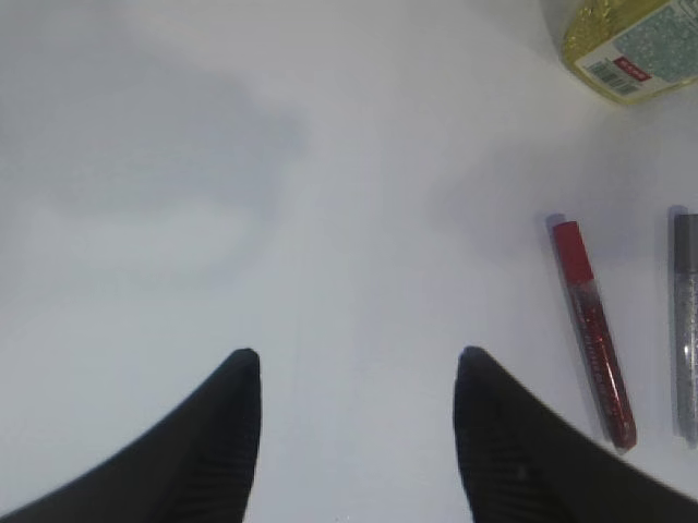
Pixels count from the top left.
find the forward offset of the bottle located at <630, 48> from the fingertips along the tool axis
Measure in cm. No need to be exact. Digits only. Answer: 17
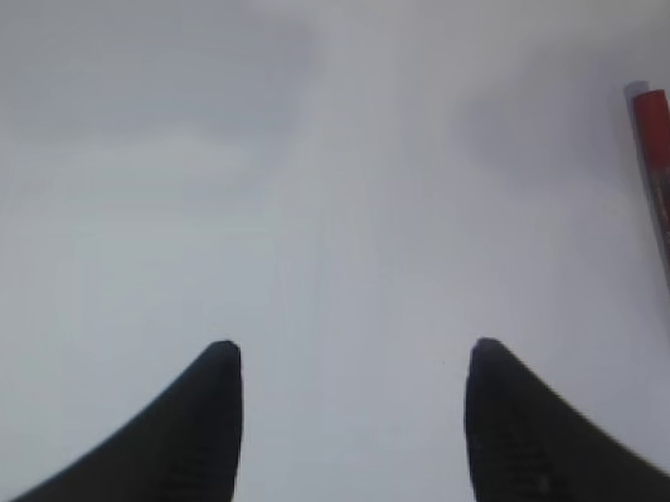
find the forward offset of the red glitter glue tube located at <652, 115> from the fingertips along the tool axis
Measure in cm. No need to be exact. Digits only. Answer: 16
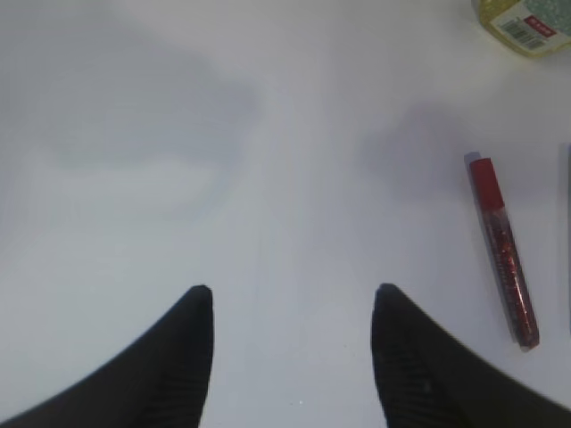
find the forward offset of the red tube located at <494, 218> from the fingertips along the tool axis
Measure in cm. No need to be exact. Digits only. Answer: 16
